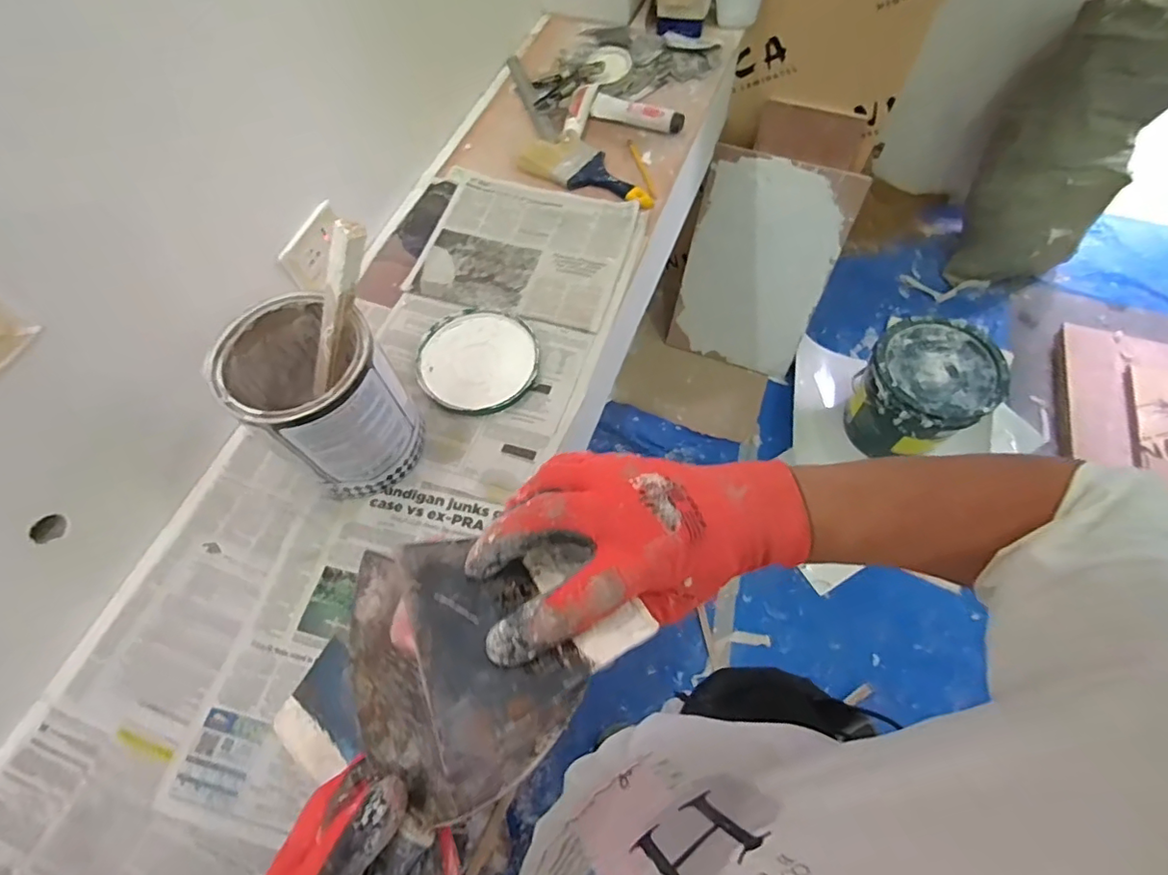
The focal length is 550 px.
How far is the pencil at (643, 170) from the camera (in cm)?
95.5
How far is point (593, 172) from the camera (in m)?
0.935
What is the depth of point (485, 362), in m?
0.776
